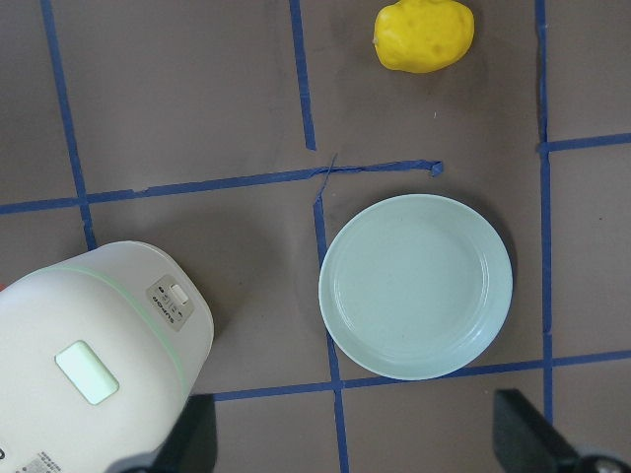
[INFO] point [77, 117] depth (from camera): 18in
[INFO] point [159, 169] depth value: 19in
[INFO] farther of point [513, 392] and point [477, 300]: point [477, 300]
[INFO] point [486, 78] camera depth: 18in
